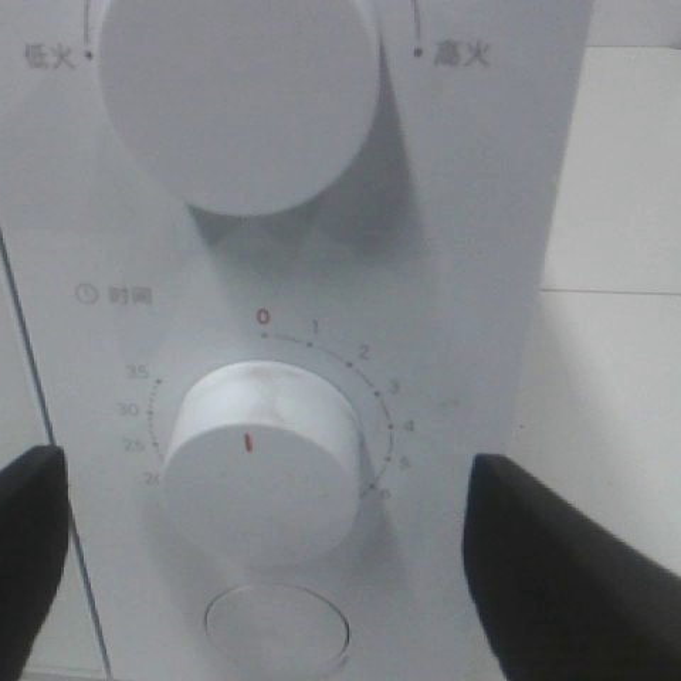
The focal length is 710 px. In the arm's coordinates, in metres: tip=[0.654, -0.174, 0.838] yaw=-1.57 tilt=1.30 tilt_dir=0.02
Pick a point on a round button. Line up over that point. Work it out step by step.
Round button: at (275, 624)
Where the gripper would land: (274, 499)
Offset right in the picture ≈ -0.003 m
Offset up in the picture ≈ 0.015 m (measured parallel to the ground, though from here the point appears below the landing spot)
Picture right, in the arm's axes = (cos(yaw), sin(yaw)) = (cos(-1.57), sin(-1.57)) = (0.001, -1.000)
Picture up, in the arm's axes = (-sin(yaw), cos(yaw)) = (1.000, 0.001)
Move = offset right * picture right + offset up * picture up = -0.003 * (0.001, -1.000) + 0.015 * (1.000, 0.001) = (0.015, 0.003) m
Goal = tip + move = (0.654, -0.174) + (0.015, 0.003) = (0.669, -0.171) m
Length of the move = sqrt(0.015^2 + 0.003^2) = 0.015 m
Lined up before moving (within 0.02 m)? 0.015 < 0.02, so yes
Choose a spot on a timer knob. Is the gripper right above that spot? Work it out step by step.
Timer knob: at (263, 460)
Where the gripper would land: (274, 499)
Offset right in the picture ≈ -0.001 m
Offset up in the picture ≈ 0.005 m
Picture right, in the arm's axes = (cos(yaw), sin(yaw)) = (cos(-1.57), sin(-1.57)) = (0.001, -1.000)
Picture up, in the arm's axes = (-sin(yaw), cos(yaw)) = (1.000, 0.001)
Move = offset right * picture right + offset up * picture up = -0.001 * (0.001, -1.000) + 0.005 * (1.000, 0.001) = (0.005, 0.001) m
Goal = tip + move = (0.654, -0.174) + (0.005, 0.001) = (0.659, -0.173) m
Length of the move = sqrt(0.005^2 + 0.001^2) = 0.005 m
Lined up (within 0.02 m)? 0.005 < 0.02, so yes
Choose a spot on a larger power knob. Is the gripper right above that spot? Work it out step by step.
Larger power knob: at (239, 84)
Where the gripper would land: (274, 499)
Offset right in the picture ≈ 0.000 m
Offset up in the picture ≈ 0.009 m
Picture right, in the arm's axes = (cos(yaw), sin(yaw)) = (cos(-1.57), sin(-1.57)) = (0.001, -1.000)
Picture up, in the arm's axes = (-sin(yaw), cos(yaw)) = (1.000, 0.001)
Move = offset right * picture right + offset up * picture up = 0.000 * (0.001, -1.000) + 0.009 * (1.000, 0.001) = (0.009, 0.000) m
Goal = tip + move = (0.654, -0.174) + (0.009, 0.000) = (0.663, -0.174) m
Length of the move = sqrt(0.009^2 + 0.000^2) = 0.009 m
Lined up (within 0.02 m)? 0.009 < 0.02, so yes
